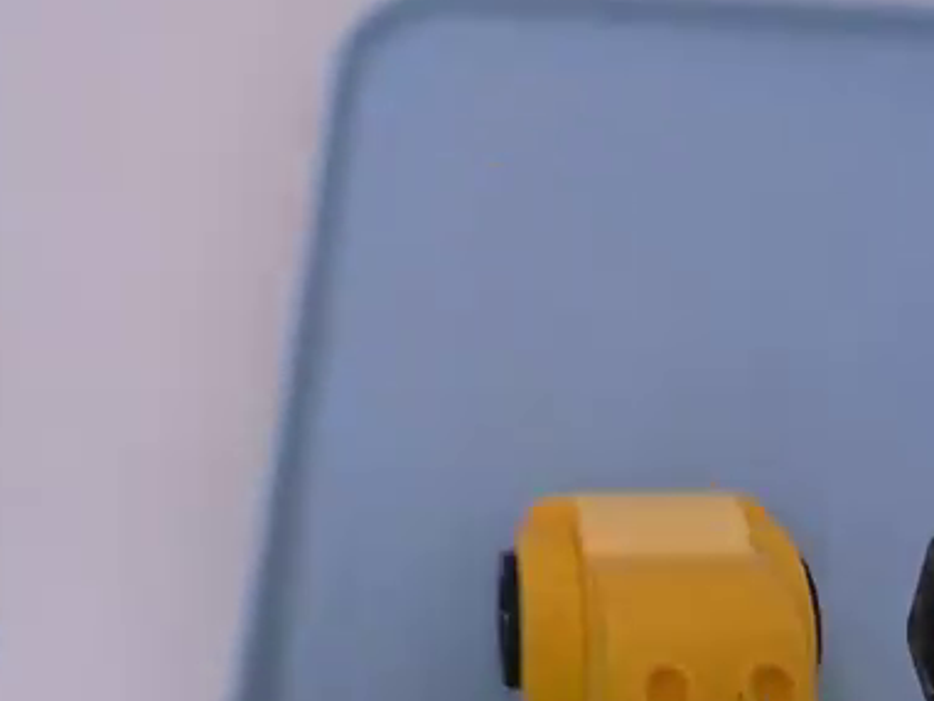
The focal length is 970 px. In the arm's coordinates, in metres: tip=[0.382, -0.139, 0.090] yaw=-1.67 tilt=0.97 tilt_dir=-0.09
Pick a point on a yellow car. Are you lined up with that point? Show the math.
Yellow car: at (667, 650)
Going straight down, the gripper lands at: (457, 697)
Offset right in the picture: about 0.035 m
Offset up in the picture: about 0.002 m
Picture right, in the arm's axes = (cos(yaw), sin(yaw)) = (cos(-1.67), sin(-1.67)) = (-0.099, -0.995)
Picture up, in the arm's axes = (-sin(yaw), cos(yaw)) = (0.995, -0.099)
Move = offset right * picture right + offset up * picture up = 0.035 * (-0.099, -0.995) + 0.002 * (0.995, -0.099) = (-0.001, -0.035) m
New position = tip + move = (0.382, -0.139) + (-0.001, -0.035) = (0.381, -0.174) m
Length of the move = sqrt((-0.001)^2 + (-0.035)^2) = 0.035 m
Lined up (within 0.02 m)? 0.035 >= 0.02, so no
